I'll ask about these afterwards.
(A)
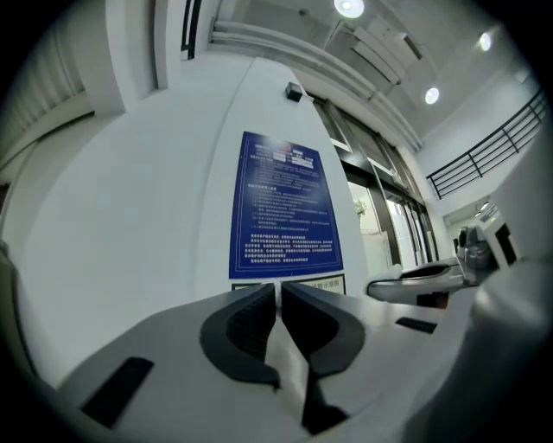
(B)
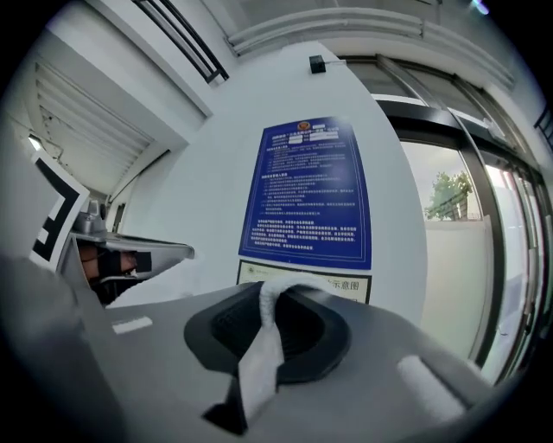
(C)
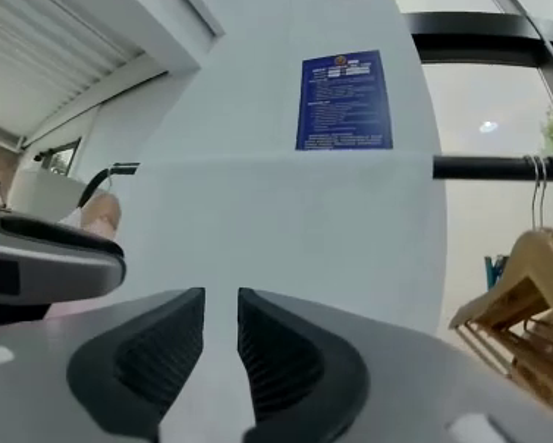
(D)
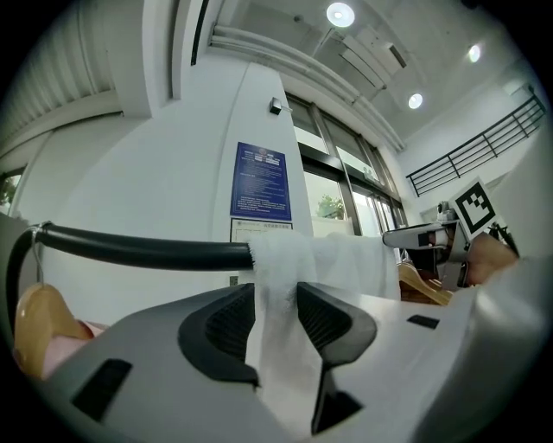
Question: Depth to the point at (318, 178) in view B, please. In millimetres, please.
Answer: Maybe 299 millimeters.

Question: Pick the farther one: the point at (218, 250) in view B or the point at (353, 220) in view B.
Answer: The point at (218, 250) in view B lies farther out.

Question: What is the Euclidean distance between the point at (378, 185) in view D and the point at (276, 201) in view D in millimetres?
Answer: 2407 millimeters

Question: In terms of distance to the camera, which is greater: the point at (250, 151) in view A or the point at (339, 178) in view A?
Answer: The point at (339, 178) in view A.

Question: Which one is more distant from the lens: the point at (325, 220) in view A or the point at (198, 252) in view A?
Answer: The point at (325, 220) in view A, by depth.

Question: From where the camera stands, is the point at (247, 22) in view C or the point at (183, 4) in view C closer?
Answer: It looks like the point at (183, 4) in view C is nearer.

